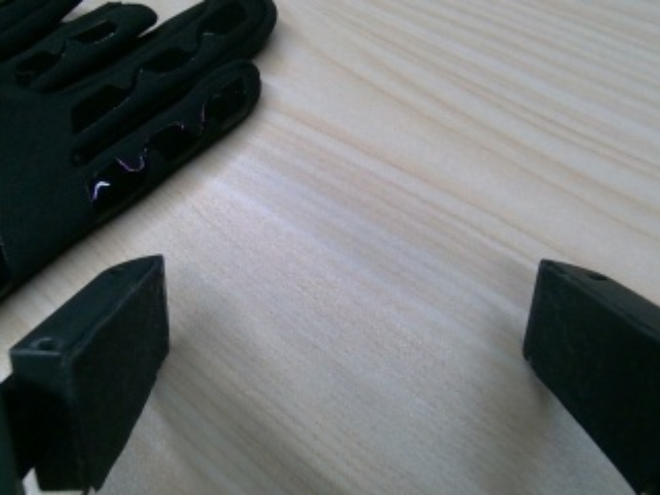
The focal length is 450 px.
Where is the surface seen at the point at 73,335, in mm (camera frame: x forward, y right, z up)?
(58, -35, -12)

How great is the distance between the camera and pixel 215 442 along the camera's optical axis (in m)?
0.09

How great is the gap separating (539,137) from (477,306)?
0.06 metres

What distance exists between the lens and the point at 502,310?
0.363 ft

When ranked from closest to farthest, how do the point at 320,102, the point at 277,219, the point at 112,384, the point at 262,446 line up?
the point at 112,384 → the point at 262,446 → the point at 277,219 → the point at 320,102

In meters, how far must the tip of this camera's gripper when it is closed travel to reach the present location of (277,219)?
0.02

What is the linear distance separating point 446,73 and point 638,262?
8.0 centimetres

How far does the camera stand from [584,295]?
7.7 centimetres

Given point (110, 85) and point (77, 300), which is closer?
point (77, 300)

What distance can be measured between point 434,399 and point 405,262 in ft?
0.11

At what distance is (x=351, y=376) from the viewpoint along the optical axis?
0.10m

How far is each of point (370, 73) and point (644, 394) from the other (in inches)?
4.63

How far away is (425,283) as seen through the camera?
0.11m

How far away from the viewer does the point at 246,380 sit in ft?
0.32

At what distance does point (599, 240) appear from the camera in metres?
0.12

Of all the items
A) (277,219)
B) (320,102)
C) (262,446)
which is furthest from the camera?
(320,102)

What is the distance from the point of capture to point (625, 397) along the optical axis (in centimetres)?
6.9

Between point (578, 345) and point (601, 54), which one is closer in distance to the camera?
point (578, 345)

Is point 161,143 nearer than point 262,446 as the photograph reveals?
No

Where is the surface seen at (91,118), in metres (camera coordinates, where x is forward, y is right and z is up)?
(0.117, -0.065, 0.035)

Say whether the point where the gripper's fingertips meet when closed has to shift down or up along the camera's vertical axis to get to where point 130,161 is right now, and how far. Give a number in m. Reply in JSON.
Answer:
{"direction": "up", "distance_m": 0.029}

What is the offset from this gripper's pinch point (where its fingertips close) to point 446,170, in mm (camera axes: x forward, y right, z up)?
(18, 31, 29)

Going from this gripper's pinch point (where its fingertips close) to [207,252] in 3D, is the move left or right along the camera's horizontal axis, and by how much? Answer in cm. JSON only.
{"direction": "left", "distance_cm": 3.3}

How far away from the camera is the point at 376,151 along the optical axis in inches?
5.20

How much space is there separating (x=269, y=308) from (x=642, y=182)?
0.11 metres

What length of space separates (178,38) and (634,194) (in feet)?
0.46

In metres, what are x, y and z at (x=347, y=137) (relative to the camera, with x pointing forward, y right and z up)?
(0.134, 0.005, 0.033)
